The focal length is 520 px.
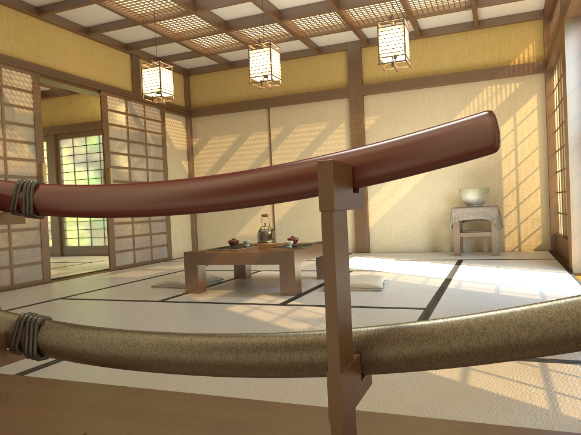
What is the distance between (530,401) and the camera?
1.72m

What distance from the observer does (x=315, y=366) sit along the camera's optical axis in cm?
76

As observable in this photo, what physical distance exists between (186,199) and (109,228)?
607 centimetres

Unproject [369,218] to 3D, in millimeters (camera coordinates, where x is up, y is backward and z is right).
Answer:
(-13, -7419, 1129)

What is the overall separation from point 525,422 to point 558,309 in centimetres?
110

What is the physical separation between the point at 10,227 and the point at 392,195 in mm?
4721

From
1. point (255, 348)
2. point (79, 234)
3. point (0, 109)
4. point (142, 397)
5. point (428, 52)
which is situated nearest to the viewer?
point (255, 348)

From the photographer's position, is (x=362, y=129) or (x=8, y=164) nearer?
(x=8, y=164)

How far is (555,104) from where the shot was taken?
630 centimetres

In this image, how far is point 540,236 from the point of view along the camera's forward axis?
21.7 ft

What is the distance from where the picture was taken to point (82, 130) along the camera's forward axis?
9.21 meters

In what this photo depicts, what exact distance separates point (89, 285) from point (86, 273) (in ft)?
4.52

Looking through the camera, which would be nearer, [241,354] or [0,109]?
[241,354]

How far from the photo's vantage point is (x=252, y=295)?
163 inches

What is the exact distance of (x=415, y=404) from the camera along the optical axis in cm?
174

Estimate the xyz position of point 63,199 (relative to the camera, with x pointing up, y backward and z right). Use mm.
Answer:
(32, -928, -404)

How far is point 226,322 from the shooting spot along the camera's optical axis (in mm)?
3175

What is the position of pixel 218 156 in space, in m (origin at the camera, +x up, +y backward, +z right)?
(0.97, -8.33, -1.14)

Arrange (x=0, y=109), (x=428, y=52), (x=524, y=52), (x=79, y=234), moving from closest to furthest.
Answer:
(x=0, y=109) < (x=524, y=52) < (x=428, y=52) < (x=79, y=234)

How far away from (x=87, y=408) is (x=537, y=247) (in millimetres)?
6346

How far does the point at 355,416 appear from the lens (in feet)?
2.31

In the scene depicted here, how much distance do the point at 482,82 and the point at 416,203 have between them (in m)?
1.79

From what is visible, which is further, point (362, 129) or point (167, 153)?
point (167, 153)
